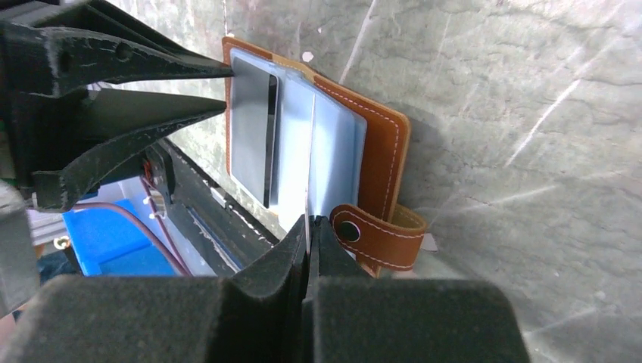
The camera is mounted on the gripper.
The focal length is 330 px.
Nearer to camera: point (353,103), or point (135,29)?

point (353,103)

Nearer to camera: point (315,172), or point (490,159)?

point (490,159)

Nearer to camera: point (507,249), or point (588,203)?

point (588,203)

